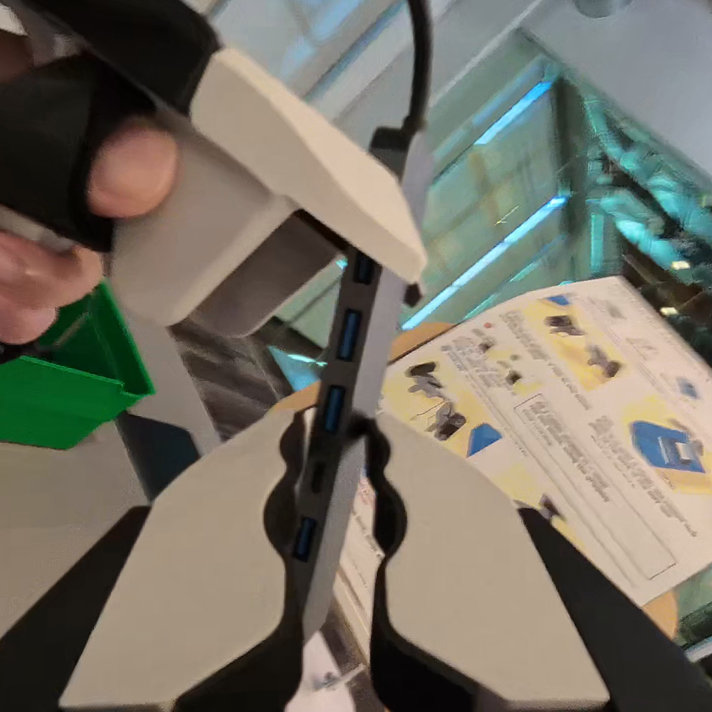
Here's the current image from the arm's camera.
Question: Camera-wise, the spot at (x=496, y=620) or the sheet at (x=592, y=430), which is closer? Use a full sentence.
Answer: Weighing the spot at (x=496, y=620) against the sheet at (x=592, y=430) for camera distance, the nearer is the spot at (x=496, y=620).

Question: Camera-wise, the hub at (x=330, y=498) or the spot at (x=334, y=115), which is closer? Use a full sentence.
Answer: Weighing the hub at (x=330, y=498) against the spot at (x=334, y=115) for camera distance, the nearer is the hub at (x=330, y=498).

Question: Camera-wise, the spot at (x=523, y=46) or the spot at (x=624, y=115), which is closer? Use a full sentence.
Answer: Weighing the spot at (x=523, y=46) against the spot at (x=624, y=115) for camera distance, the nearer is the spot at (x=624, y=115).

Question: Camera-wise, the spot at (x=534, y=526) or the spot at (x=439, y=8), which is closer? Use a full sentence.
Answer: Weighing the spot at (x=534, y=526) against the spot at (x=439, y=8) for camera distance, the nearer is the spot at (x=534, y=526).

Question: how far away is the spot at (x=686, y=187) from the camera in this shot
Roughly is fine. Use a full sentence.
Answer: The distance between the lens and the spot at (x=686, y=187) is 3.5 m.

